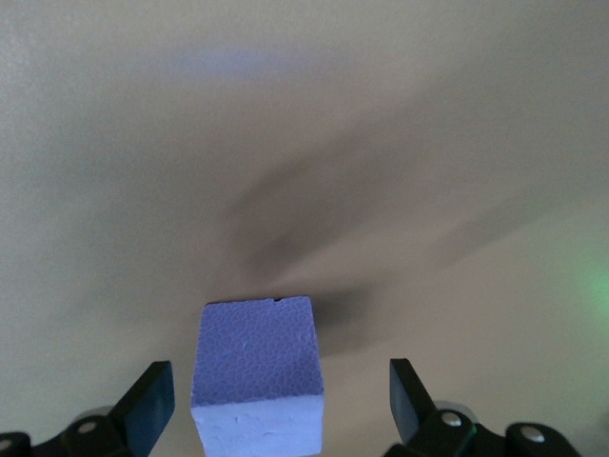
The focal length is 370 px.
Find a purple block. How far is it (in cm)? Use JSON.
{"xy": [257, 399], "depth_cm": 15.5}
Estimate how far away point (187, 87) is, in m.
0.14
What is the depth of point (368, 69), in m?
0.14
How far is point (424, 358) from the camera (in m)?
0.26
